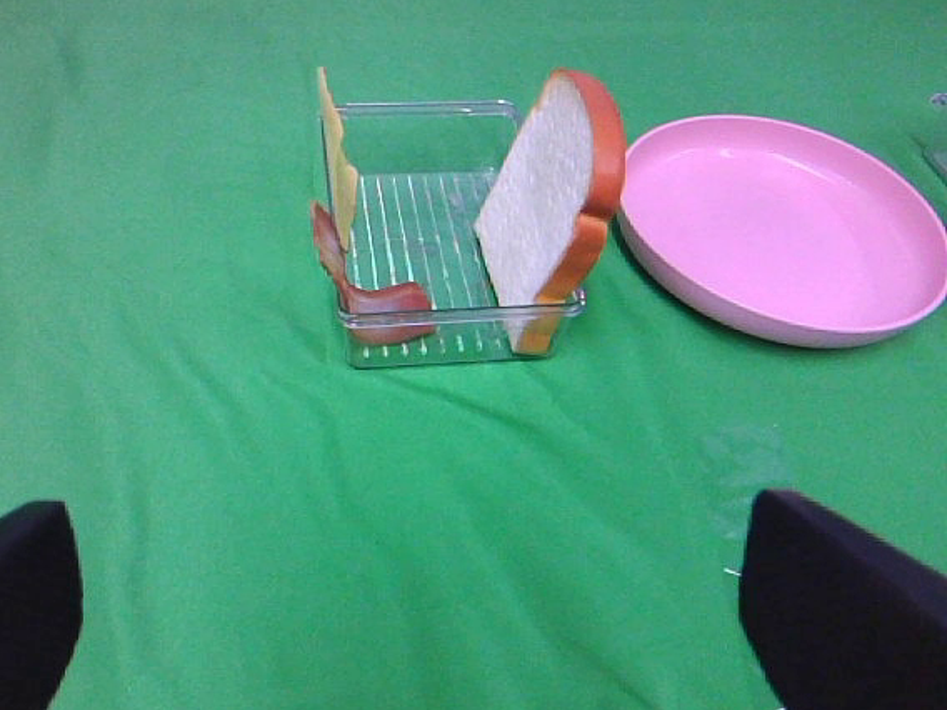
Relative to the slice seen at x=552, y=202, is the gripper positioned on the left or the right in this image?
a: right
b: left
b
down or up in the image to keep the gripper away from the green cloth seen at x=415, y=569?
a: down
b: up
b
To get the green cloth seen at x=415, y=569 to the slice seen at x=552, y=202, which way does it have to go in the frame: down or up?
a: up
b: down
a
